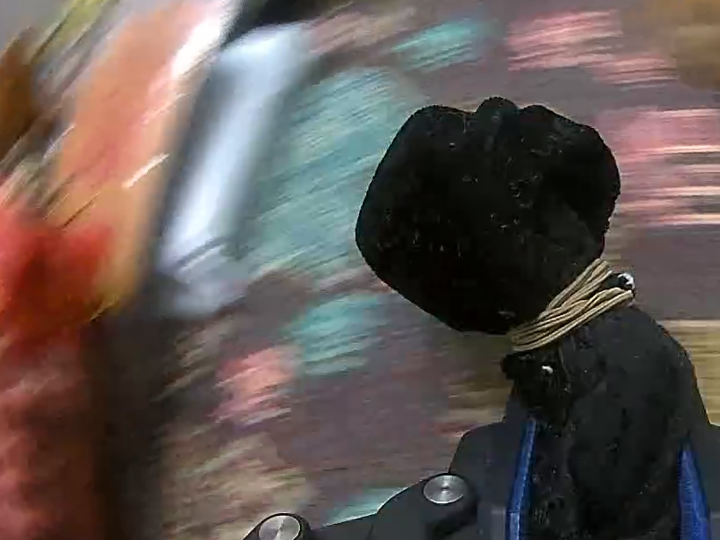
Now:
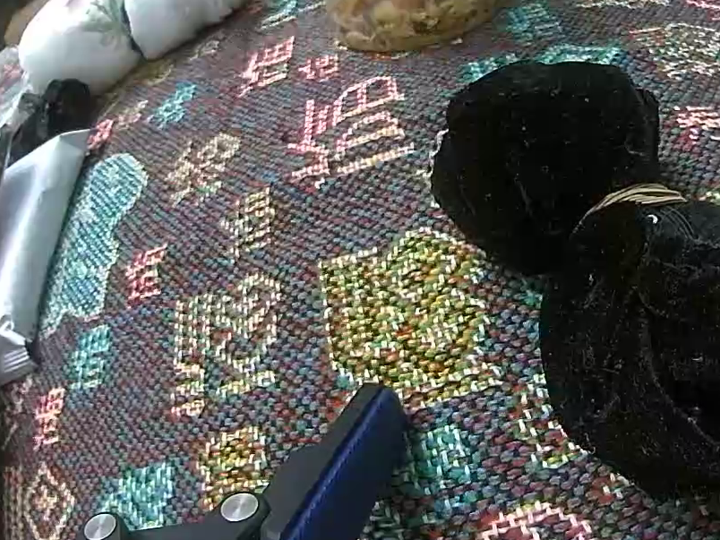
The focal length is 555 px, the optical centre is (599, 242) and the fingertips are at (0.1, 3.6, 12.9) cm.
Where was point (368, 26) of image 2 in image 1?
[693, 43]
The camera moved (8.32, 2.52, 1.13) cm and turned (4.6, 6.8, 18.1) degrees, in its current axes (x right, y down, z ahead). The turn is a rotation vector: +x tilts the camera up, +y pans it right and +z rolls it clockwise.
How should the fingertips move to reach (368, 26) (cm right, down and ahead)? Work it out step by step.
In image 1: (693, 43)
Lens distortion: too large to triangulate
Depth by eye ≈ 19.8 cm
Right of the camera ≈ -9.3 cm
Down from the camera ≈ -8.7 cm
From the fingertips = (right, down, depth) − fingertips = (-9.3, -8.7, 19.8) − (0.1, 3.6, 12.9) = (-9.4, -12.3, 6.9) cm
Between the fingers? no
